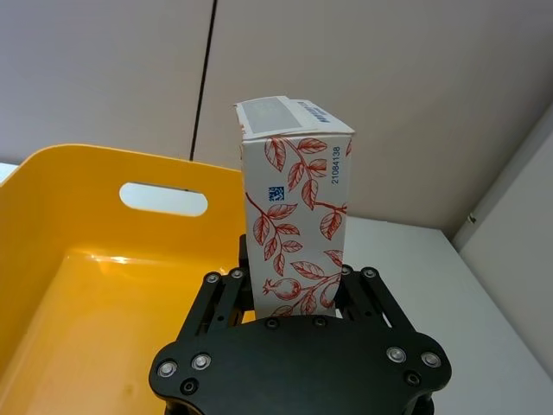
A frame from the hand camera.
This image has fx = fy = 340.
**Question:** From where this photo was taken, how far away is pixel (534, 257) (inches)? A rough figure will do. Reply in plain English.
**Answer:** Seen from the camera, pixel (534, 257) lies at a depth of 17 in.

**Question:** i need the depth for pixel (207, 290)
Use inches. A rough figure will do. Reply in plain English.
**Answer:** The z-distance from the camera to pixel (207, 290) is 6 in.

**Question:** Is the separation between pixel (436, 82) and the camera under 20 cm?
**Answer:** No.

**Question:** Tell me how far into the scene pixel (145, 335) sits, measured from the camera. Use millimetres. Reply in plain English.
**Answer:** In this image, the depth of pixel (145, 335) is roughly 279 mm.

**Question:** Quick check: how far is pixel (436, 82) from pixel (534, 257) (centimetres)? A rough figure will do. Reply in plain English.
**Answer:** The 3D distance between pixel (436, 82) and pixel (534, 257) comes to 26 cm.

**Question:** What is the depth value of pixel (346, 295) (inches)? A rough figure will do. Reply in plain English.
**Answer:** Pixel (346, 295) has a depth from the camera of 6 in.

